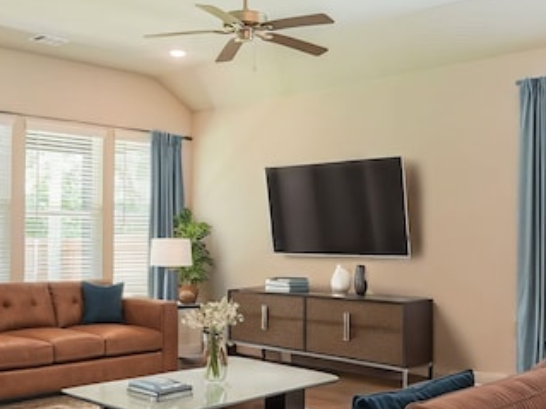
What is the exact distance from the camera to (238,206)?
7.98 m

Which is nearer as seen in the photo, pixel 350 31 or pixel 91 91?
pixel 350 31

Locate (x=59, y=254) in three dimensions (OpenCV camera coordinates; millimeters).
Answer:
(-2188, 508, 7302)

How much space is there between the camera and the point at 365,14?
19.3 feet

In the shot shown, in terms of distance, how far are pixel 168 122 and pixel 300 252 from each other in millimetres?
2317

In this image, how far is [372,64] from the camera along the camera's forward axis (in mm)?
6593

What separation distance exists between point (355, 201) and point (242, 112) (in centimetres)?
193

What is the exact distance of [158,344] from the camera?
19.6 ft

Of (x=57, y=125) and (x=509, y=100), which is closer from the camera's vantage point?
(x=509, y=100)

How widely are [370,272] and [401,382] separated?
1.07 m

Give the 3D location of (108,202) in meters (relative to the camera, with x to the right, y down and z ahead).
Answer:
(-1.77, -0.02, 7.69)

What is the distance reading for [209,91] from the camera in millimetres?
8009

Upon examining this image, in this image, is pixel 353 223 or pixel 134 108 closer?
pixel 353 223

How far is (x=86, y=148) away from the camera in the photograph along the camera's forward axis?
7551 mm

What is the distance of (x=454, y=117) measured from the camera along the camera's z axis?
20.4 ft

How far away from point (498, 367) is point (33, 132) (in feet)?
15.9

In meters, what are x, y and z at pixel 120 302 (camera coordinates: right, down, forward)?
(-1.34, 0.86, 6.28)

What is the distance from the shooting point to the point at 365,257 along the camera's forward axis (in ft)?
22.2

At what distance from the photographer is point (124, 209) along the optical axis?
7870 millimetres

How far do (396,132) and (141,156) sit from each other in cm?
299

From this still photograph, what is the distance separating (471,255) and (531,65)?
1.60m
